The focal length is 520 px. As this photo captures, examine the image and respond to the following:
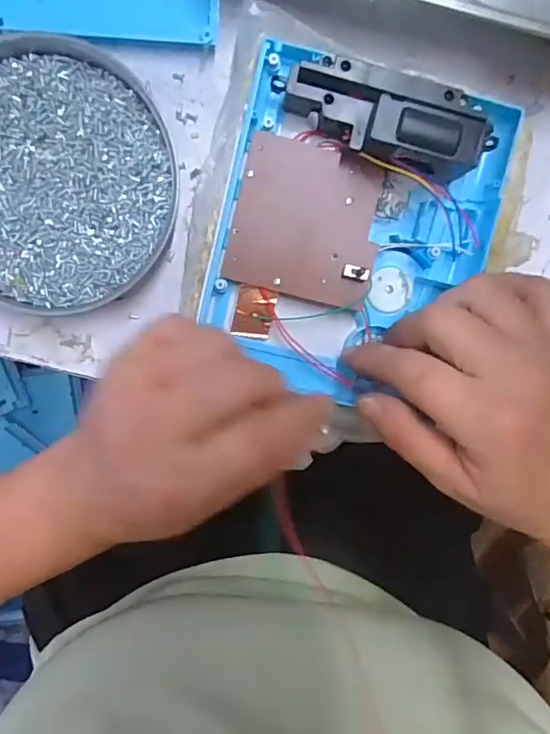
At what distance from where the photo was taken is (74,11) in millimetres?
273

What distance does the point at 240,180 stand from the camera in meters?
0.255

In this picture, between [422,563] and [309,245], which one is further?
[422,563]

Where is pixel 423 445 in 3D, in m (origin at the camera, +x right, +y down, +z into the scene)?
(0.066, 0.035, 0.229)

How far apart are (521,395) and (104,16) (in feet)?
0.922

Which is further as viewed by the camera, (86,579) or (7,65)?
(86,579)

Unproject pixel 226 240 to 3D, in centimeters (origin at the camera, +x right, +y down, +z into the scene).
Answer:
(-2.4, -6.3, 25.9)

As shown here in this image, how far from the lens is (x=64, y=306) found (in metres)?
0.287

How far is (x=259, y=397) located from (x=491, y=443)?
0.094m

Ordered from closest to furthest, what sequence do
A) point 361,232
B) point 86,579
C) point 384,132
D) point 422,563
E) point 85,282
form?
point 384,132
point 361,232
point 85,282
point 86,579
point 422,563

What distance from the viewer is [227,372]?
21.0 cm

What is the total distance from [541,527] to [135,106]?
0.287 meters

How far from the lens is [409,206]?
0.267m

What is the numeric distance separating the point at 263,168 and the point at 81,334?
14.0cm

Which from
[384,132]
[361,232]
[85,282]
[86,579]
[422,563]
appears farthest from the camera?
[422,563]

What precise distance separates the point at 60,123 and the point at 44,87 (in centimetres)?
1.9

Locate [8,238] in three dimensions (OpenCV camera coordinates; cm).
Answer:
(-14.4, -6.9, 27.8)

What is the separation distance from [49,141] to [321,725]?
12.08 inches

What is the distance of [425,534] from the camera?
1.742 ft

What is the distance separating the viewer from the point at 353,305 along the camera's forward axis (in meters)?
0.263

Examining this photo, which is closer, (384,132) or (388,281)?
(384,132)

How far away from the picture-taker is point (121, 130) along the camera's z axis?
0.908ft

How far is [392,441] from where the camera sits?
0.766 ft
